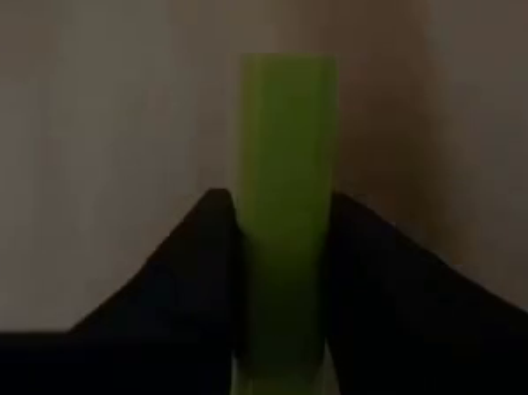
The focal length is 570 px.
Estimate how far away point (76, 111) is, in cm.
13.9
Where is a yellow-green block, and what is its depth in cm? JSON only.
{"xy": [283, 214], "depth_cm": 8.6}
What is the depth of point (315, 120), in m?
0.086
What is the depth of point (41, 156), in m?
0.140
